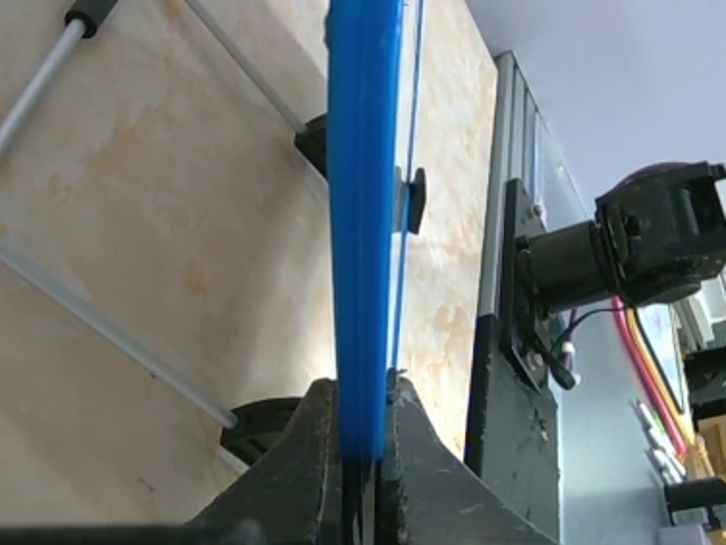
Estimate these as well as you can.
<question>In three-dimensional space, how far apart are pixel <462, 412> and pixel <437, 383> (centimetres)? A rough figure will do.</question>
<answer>~3 cm</answer>
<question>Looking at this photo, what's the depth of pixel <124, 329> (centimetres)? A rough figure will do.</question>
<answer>It's roughly 23 cm from the lens.</answer>
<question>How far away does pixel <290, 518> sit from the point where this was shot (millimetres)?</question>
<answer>Around 79 mm.</answer>
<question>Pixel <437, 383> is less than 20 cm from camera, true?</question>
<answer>No</answer>
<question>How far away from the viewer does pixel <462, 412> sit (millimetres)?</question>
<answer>Depth: 434 mm.</answer>
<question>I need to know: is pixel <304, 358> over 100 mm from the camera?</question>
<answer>Yes</answer>
